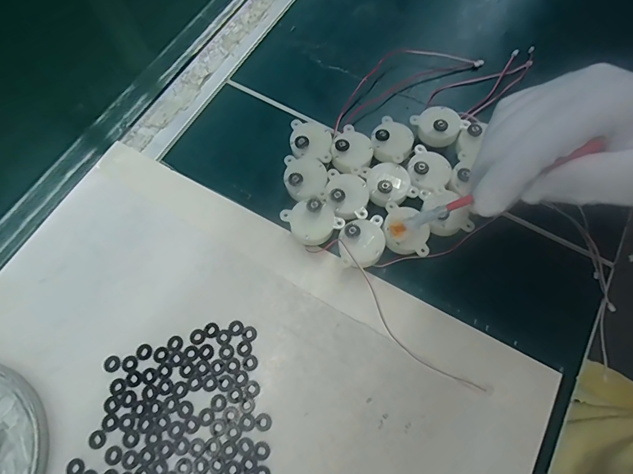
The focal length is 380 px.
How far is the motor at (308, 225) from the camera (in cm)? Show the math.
Endpoints: (297, 203), (328, 240)
Physical span ≈ 3.5 cm
Span in the image = sqrt((328 - 297)^2 + (240 - 203)^2) = 48 px
Depth = focal length * physical span / span in the image = 380 * 3.5 / 48 = 27.7 cm
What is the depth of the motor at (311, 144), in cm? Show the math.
Endpoints: (293, 120), (329, 162)
Physical span ≈ 4.4 cm
Span in the image = sqrt((329 - 293)^2 + (162 - 120)^2) = 55 px
Depth = focal length * physical span / span in the image = 380 * 4.4 / 55 = 30.4 cm
